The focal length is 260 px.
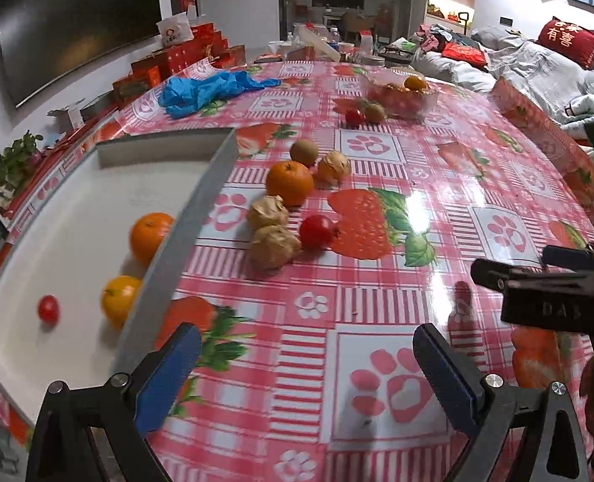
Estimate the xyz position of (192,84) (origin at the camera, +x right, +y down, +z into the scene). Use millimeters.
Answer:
(-211, -316, 429)

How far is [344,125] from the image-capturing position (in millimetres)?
307

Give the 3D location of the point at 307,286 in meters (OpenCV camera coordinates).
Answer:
(0.006, 0.029, 0.162)

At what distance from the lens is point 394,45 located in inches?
73.42

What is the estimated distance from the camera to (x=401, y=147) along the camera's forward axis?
27.3 centimetres

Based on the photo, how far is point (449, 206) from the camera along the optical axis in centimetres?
20.8

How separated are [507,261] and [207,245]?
0.792 ft

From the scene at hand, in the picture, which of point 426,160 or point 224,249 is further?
point 426,160

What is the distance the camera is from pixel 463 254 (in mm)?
173

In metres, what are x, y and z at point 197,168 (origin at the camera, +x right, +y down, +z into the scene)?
(-0.101, -0.073, 0.245)

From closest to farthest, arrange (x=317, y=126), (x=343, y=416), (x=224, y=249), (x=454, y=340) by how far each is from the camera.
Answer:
(x=343, y=416) → (x=454, y=340) → (x=224, y=249) → (x=317, y=126)

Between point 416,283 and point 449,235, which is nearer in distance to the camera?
point 416,283

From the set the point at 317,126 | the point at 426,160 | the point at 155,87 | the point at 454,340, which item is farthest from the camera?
the point at 155,87

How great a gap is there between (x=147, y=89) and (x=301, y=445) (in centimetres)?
197.9

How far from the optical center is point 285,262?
174mm

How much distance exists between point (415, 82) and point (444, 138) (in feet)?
0.374

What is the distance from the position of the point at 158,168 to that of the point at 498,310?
0.340m

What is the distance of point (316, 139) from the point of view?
0.281m

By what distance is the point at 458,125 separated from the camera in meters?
0.335

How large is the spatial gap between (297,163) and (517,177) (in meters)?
0.296

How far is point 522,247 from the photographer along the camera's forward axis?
0.174 meters

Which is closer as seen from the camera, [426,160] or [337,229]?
[337,229]

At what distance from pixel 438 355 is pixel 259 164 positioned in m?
0.226
